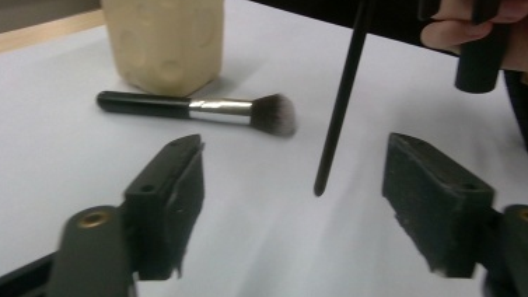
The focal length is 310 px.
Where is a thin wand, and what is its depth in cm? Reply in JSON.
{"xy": [366, 3], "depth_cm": 11.2}
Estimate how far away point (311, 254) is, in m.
0.177
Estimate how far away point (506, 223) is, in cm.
6.3
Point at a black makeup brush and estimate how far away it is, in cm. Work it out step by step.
Position in the image: (265, 112)
Edges: (109, 112), (293, 115)
Apparent size = √((293 - 109)² + (115 - 112)²) = 184 px
Actual size ≈ 15.2 cm
Distance = focal length × actual size / apparent size = 310 × 15.2 / 184 = 25.6 cm
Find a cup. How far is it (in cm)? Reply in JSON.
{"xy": [163, 2], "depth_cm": 21.8}
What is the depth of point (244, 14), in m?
0.487
